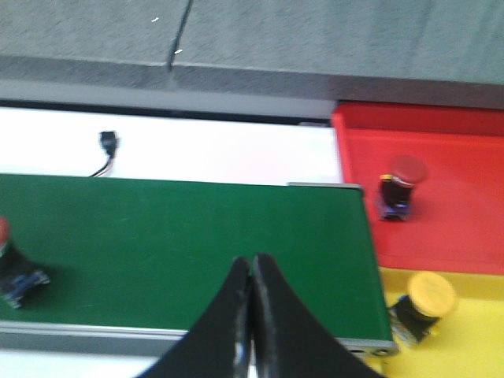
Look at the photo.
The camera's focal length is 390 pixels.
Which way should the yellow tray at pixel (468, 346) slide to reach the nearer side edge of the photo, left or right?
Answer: right
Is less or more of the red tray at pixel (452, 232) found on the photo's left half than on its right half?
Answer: less
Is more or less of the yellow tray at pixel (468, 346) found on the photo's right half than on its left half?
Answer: more
